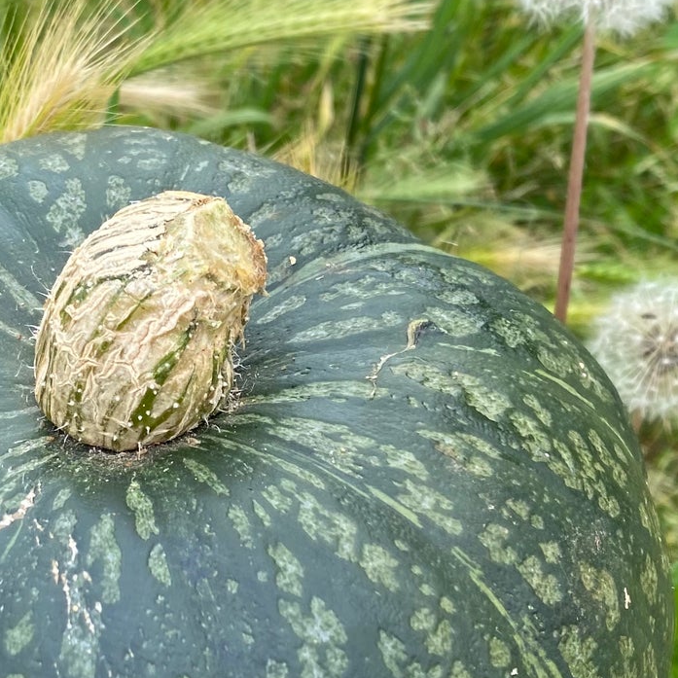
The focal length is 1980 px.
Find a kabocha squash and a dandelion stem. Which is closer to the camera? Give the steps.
Kabocha squash: pixel (139, 629), depth ≈ 35.7 cm
Dandelion stem: pixel (576, 176), depth ≈ 46.5 cm
Compare the depths: 35.7 < 46.5
Closer to the camera: kabocha squash
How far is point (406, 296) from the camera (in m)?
0.41
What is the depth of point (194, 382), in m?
0.38
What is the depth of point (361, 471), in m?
0.38
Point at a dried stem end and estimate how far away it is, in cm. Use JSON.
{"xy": [147, 323], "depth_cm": 37.5}
